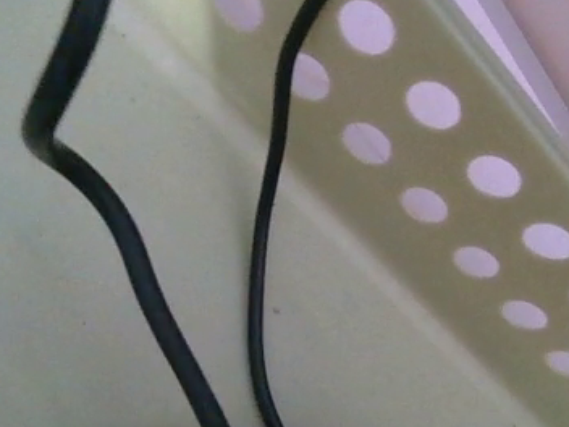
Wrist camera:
### The pale green basket located at (x=519, y=274) is how far from the camera, in inches? Tell me briefly.
Approximately 4.3in.

### Report the point-to-point distance between the surface at (x=469, y=288) and the pale green basket located at (x=519, y=274). (in inches) Tell me briefly.
About 0.5in.

### Give me the depth of the surface at (x=309, y=296). (in inches) Tell me briefly.
Approximately 4.4in.

### distance from camera to the surface at (x=220, y=139), in inches? Tell me briefly.
About 4.3in.

### Which is closest to the camera between the surface at (x=469, y=288) and the surface at (x=514, y=159)? Answer in a sentence.
Pretty sure it's the surface at (x=514, y=159).

### Is the surface at (x=177, y=298) nearer than 2in to the camera or not? Write 1 for yes and 0 for no.
0

